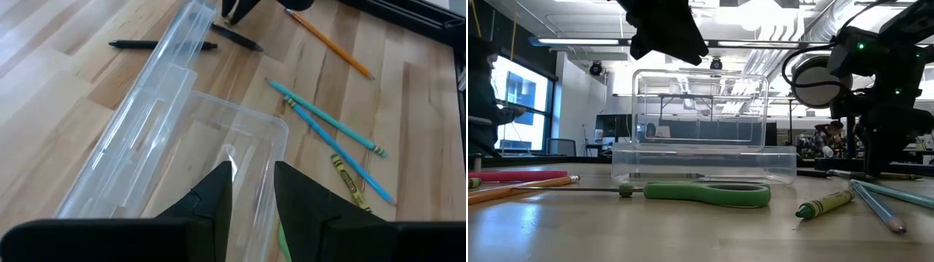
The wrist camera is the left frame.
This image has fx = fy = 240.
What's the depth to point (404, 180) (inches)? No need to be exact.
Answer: ~12 in
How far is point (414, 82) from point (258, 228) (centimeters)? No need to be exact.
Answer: ~35 cm
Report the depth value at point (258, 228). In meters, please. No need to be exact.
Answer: ~0.25 m
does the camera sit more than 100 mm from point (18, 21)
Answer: Yes
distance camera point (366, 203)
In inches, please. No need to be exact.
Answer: ~11 in
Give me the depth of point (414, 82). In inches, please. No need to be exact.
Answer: ~15 in
